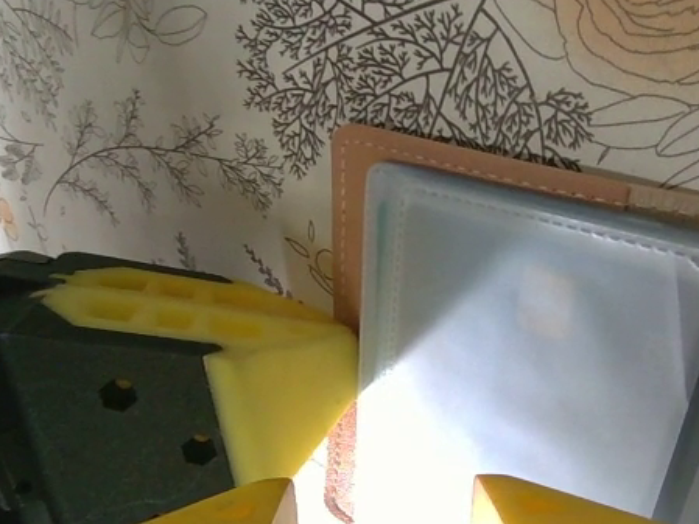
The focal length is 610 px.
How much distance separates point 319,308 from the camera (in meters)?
0.147

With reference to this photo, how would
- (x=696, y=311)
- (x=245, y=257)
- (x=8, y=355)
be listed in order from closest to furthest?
(x=696, y=311) < (x=8, y=355) < (x=245, y=257)

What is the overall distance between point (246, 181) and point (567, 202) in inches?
3.22

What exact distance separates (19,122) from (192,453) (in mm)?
164

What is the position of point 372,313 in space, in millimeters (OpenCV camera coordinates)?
(5, 10, 120)

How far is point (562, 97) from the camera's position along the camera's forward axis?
9.5 cm

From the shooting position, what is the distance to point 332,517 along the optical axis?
169 millimetres

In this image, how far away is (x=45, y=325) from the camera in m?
0.104

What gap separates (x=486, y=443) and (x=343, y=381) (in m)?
0.034

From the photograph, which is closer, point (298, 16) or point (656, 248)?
point (656, 248)

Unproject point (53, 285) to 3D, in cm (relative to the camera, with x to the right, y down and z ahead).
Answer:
(-5.8, 0.5, 12.2)

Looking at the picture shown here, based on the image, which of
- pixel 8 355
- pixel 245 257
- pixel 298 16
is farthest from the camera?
pixel 245 257

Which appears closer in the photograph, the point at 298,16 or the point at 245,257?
the point at 298,16

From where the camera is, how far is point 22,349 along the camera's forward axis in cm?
10.0

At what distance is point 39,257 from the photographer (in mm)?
137

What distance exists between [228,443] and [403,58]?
77 millimetres

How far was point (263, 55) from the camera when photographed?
134mm

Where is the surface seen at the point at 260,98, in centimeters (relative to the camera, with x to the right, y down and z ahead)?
(-2.0, -3.7, 13.8)

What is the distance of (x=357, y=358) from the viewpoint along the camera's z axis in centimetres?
13.2

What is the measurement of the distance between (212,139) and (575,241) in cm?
9.8

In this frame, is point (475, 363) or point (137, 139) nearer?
point (475, 363)

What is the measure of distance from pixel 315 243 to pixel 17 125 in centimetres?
14.2

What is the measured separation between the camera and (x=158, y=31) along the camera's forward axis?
0.508 feet
